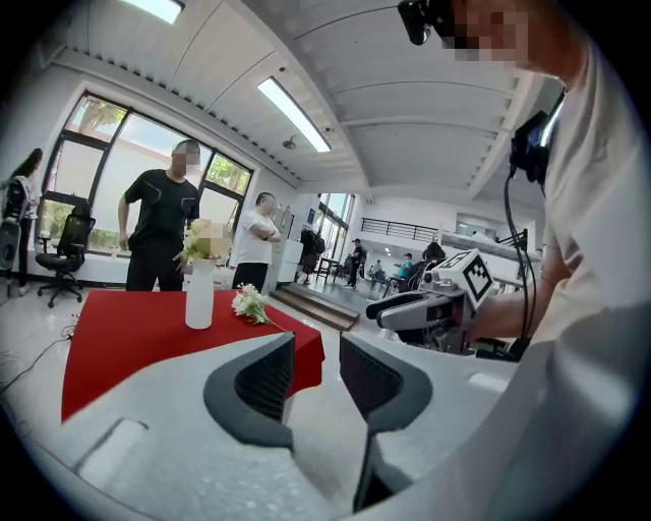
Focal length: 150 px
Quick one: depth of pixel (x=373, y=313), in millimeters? approx. 256 millimeters
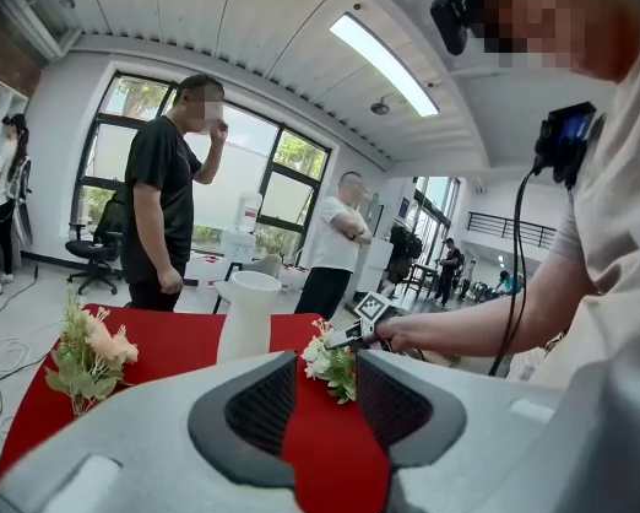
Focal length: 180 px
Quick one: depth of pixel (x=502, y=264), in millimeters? approx. 3691 millimeters
